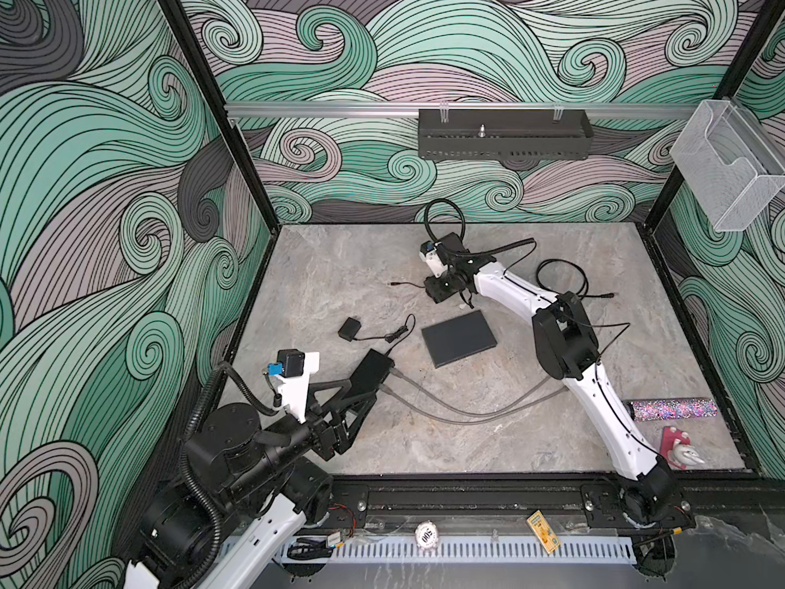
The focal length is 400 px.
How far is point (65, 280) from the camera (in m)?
0.590
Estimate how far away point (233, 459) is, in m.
0.432
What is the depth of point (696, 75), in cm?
94.4
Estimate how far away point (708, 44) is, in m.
0.889
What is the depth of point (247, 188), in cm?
113.7
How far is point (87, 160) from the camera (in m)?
0.621
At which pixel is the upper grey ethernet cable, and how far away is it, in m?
(399, 374), 0.922 m
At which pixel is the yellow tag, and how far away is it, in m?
(544, 533), 0.711 m
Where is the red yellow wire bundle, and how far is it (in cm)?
(336, 505), 73.8 cm
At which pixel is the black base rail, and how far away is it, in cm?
(483, 503), 76.4 cm
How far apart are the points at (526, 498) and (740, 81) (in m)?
1.033
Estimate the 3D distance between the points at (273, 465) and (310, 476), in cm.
20.0
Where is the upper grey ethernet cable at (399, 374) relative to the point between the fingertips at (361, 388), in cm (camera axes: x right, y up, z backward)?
2.2, -7.1, -30.9
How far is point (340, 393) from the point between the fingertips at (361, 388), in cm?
3.9
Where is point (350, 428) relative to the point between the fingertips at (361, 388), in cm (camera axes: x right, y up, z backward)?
-0.3, -3.7, 5.9
